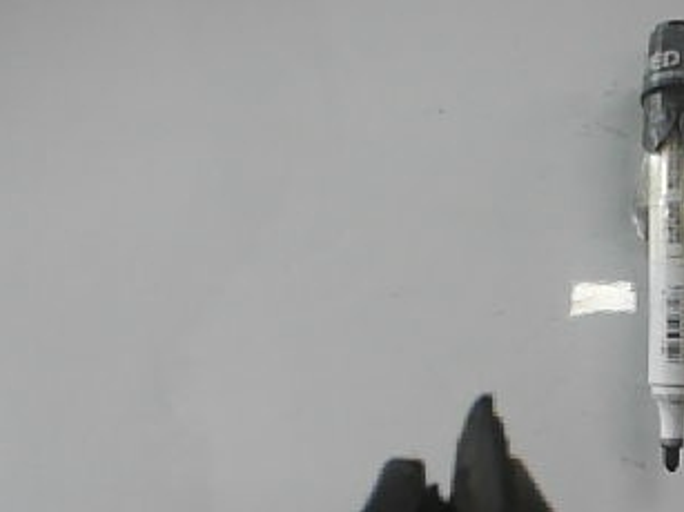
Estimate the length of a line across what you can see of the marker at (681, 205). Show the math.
Physical size ~ 13.1 cm
Edge pixels: (681, 21), (681, 453)
Size in pixels = 453 - 21 = 432 px
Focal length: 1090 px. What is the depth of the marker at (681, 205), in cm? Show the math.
Depth = focal length * physical size / size in pixels = 1090 * 13.1 / 432 = 33.1 cm
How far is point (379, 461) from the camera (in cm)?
35.3
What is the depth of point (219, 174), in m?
0.365
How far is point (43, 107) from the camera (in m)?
0.370
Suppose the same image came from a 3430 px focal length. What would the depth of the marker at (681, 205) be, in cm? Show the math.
Depth = focal length * physical size / size in pixels = 3430 * 13.1 / 432 = 104.0 cm
